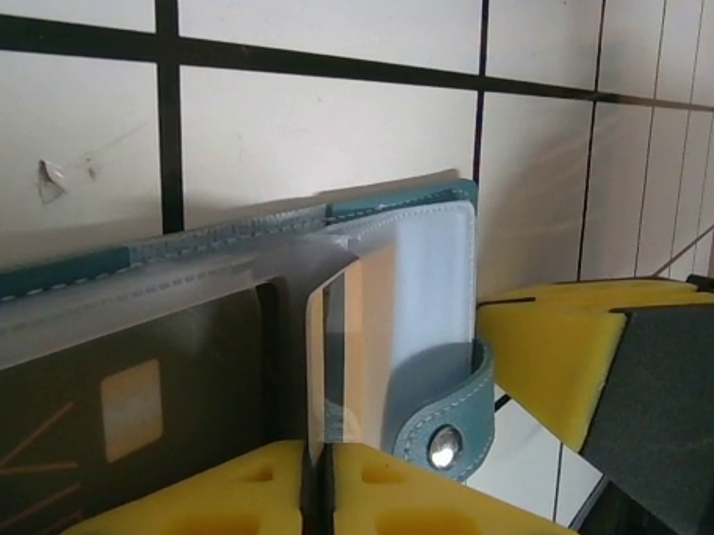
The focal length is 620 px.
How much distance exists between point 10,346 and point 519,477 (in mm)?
209

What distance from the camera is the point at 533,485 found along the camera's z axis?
0.827ft

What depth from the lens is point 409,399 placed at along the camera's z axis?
13.6cm

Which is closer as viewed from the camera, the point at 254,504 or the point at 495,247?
the point at 254,504

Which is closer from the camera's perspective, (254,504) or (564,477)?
(254,504)

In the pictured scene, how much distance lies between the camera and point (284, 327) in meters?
0.100

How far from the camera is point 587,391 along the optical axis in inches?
5.96

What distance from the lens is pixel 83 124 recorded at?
75mm

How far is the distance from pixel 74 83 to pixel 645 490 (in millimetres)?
152

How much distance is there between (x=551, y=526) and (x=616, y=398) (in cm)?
9.2

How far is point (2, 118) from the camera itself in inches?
2.64

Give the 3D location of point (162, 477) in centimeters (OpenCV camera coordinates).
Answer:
(-2.7, 2.9, 8.5)

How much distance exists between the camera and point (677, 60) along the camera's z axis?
34.8 cm

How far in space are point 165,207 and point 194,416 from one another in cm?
3.1

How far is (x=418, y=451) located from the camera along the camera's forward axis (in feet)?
0.444

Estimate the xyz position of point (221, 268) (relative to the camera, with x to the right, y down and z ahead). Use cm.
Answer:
(-1.9, 0.0, 8.8)

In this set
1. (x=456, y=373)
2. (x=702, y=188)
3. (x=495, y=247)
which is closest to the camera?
(x=456, y=373)

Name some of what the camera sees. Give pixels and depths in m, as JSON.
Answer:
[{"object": "dark card", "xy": [47, 446], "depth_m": 0.069}]
